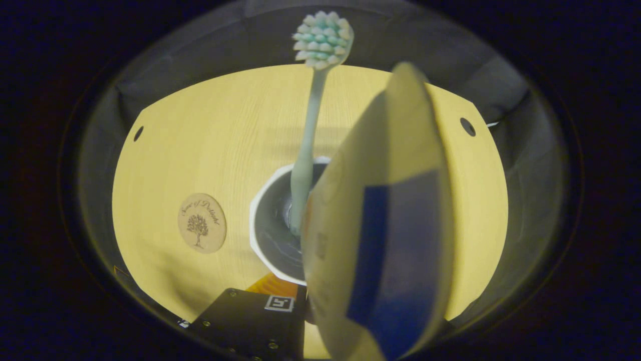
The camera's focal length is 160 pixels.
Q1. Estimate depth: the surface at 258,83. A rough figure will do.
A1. About 22 centimetres.

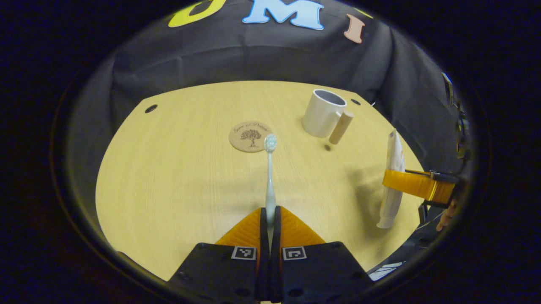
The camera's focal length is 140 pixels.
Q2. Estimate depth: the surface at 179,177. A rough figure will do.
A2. About 21 centimetres.

